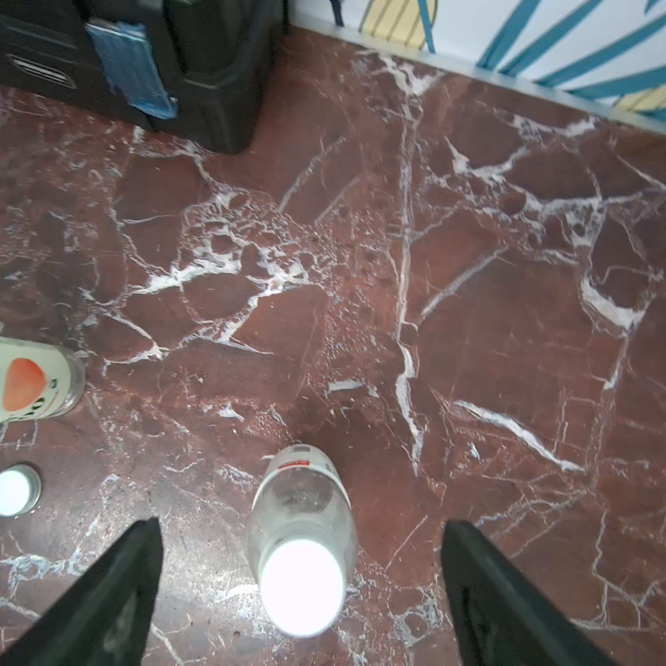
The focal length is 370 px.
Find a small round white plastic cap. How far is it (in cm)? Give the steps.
Location: (301, 579)
Opposite edges: (262, 602), (342, 573)
Size in pixels = √((342 − 262)² + (602 − 573)²) = 85 px
Actual size ≈ 3.7 cm
Distance from the camera = focal length × actual size / size in pixels = 370 × 3.7 / 85 = 16.1 cm
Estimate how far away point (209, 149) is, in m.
0.394
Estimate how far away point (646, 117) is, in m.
0.414
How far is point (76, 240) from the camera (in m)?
0.387
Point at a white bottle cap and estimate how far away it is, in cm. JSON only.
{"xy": [16, 484], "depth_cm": 34.2}
